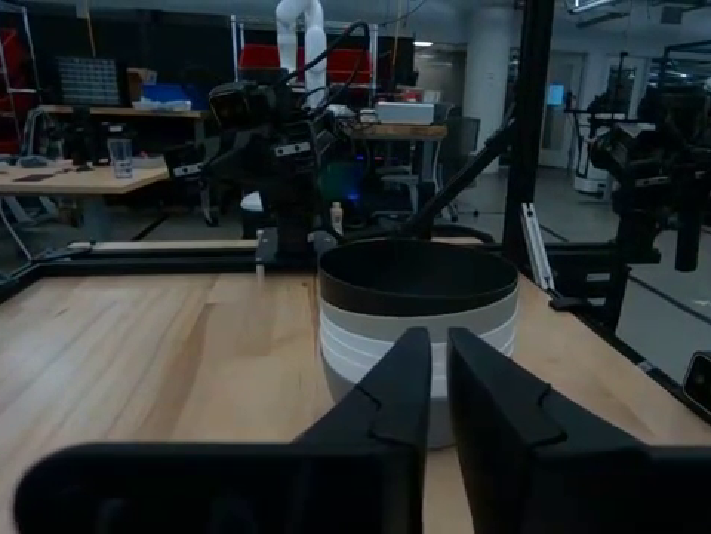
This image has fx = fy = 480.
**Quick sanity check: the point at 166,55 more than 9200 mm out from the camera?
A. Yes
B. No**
B

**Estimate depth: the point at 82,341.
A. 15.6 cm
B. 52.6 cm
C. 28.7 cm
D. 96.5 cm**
B

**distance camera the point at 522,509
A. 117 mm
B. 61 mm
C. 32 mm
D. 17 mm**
B

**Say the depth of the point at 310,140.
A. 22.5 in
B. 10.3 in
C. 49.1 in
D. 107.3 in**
A

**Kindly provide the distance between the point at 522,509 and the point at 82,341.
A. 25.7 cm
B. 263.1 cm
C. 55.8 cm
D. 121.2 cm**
C

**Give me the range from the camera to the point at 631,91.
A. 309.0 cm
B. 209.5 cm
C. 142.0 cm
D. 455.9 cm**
D

